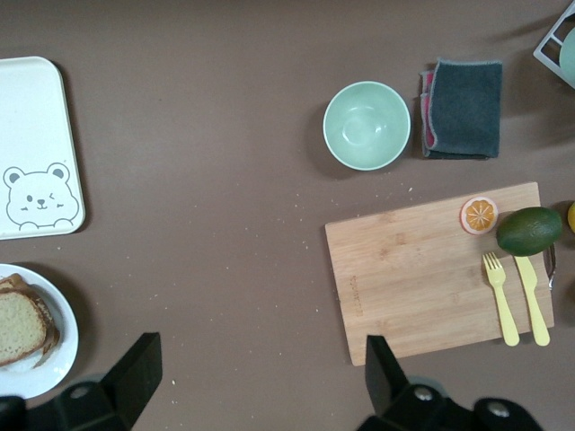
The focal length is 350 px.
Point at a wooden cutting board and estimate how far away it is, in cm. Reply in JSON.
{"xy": [414, 287], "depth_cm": 54.3}
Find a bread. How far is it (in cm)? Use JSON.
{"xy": [11, 285], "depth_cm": 52.7}
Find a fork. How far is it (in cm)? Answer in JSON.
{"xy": [496, 273], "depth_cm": 52.9}
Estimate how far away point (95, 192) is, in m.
0.55
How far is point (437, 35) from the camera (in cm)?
51.3
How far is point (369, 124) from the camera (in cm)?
51.3
